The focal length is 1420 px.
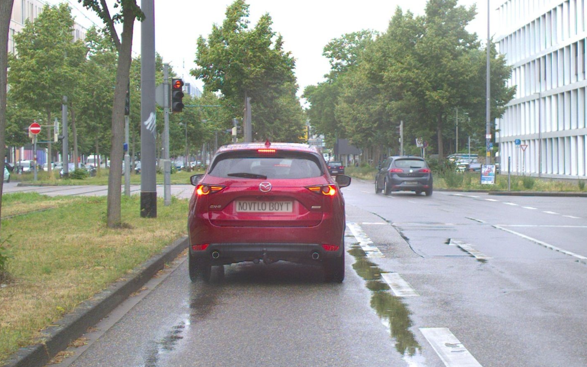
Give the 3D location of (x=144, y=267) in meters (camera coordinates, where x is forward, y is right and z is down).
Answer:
(16.52, -1.74, 0.98)

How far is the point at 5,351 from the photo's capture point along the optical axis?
9360mm

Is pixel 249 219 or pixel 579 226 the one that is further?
pixel 579 226

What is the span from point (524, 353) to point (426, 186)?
132ft

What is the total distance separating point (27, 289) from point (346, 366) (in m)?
5.06

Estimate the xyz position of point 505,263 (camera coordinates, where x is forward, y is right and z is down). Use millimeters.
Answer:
(20026, 3006, 1125)

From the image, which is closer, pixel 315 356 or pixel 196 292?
pixel 315 356

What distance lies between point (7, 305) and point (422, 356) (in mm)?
4260

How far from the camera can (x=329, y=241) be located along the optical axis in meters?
15.9

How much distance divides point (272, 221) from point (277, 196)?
0.29 meters

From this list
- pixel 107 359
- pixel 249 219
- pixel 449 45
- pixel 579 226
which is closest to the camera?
pixel 107 359

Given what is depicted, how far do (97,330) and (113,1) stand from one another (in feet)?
44.1

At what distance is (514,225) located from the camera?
3086 cm

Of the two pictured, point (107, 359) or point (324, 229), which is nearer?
point (107, 359)

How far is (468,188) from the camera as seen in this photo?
6437 centimetres

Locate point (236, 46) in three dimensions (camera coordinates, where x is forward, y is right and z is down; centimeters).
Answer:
(7806, -312, -750)

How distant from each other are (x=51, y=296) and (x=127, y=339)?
85.8 inches

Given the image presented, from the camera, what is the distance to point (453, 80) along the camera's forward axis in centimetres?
7767

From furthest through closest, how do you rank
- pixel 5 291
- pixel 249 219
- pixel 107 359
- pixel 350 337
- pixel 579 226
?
pixel 579 226
pixel 249 219
pixel 5 291
pixel 350 337
pixel 107 359

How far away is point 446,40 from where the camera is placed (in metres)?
76.9

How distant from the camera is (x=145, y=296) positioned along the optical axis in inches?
591

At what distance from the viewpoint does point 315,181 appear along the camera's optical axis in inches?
625

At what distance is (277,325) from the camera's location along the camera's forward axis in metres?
12.6
